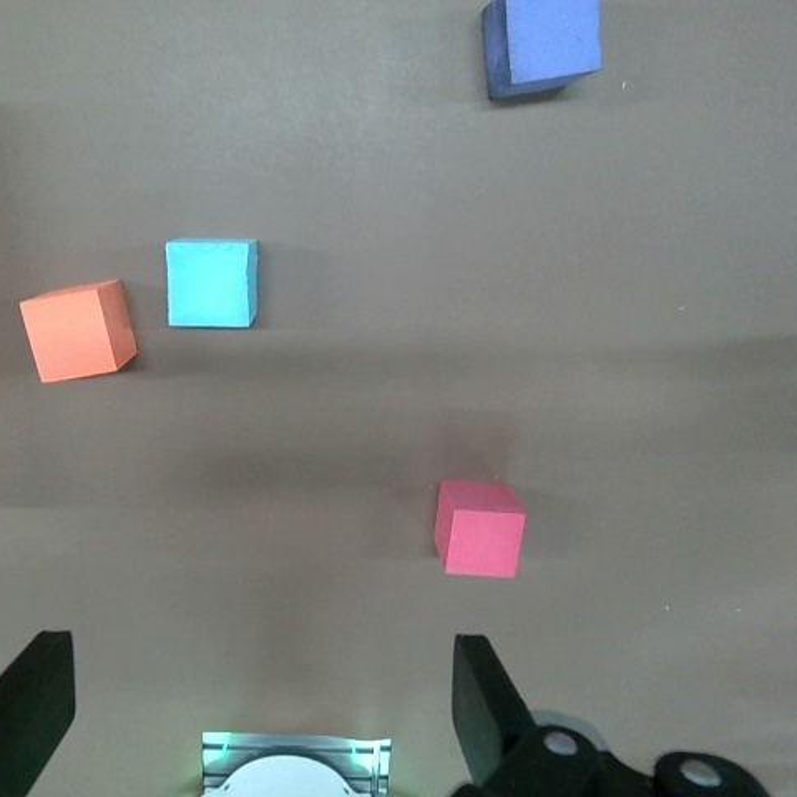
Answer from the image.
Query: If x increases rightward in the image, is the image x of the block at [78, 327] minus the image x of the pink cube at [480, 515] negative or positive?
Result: negative
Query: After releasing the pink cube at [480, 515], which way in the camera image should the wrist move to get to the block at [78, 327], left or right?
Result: left
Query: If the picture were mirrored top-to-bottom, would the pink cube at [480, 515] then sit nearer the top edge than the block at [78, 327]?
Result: yes
